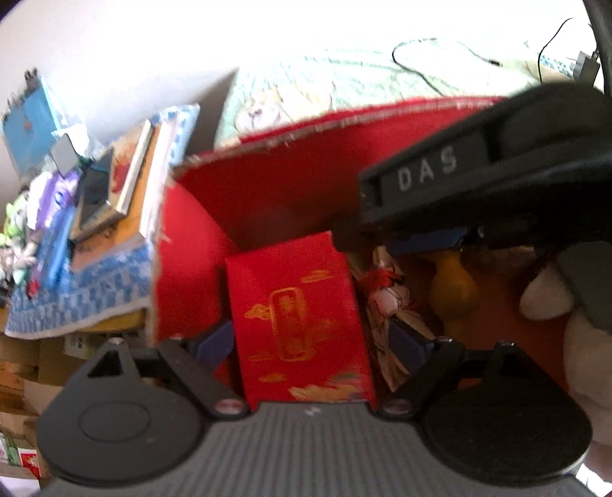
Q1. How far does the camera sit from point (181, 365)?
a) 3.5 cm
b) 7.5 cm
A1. b)

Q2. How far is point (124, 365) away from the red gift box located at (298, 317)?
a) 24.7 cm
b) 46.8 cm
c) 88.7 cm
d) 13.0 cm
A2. d)

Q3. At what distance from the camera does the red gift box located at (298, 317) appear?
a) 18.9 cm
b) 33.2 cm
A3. a)

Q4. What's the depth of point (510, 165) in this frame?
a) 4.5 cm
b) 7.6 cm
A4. a)

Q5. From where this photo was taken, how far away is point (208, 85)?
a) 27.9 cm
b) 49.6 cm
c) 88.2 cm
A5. b)

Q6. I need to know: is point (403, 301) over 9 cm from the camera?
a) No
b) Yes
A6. b)

